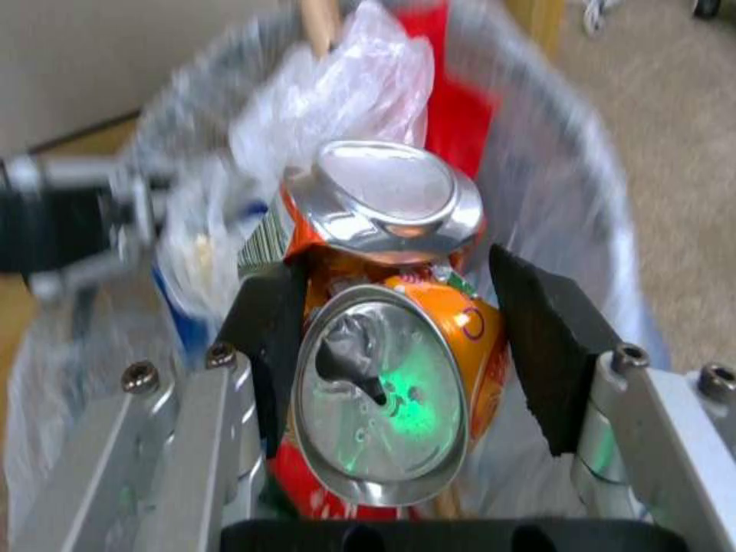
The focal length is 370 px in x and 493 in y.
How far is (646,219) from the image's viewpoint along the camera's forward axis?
1.840 feet

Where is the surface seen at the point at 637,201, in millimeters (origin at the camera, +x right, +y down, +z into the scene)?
(424, -86, 584)

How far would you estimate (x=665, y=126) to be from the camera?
66.9cm

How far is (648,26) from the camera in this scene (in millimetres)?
866

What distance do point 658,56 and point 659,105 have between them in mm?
157

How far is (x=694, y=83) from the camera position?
72.6 centimetres

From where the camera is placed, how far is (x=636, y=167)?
2.047ft

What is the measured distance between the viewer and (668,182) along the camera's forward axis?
0.59 metres

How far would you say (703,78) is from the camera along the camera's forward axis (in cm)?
73.1

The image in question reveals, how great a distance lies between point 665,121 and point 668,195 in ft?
0.55

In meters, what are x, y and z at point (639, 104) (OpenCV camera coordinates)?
(0.523, -0.245, 0.714)

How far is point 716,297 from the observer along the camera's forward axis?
18.77 inches

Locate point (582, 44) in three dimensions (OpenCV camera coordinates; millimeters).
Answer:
(495, -400, 859)

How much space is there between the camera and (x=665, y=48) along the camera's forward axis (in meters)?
0.81
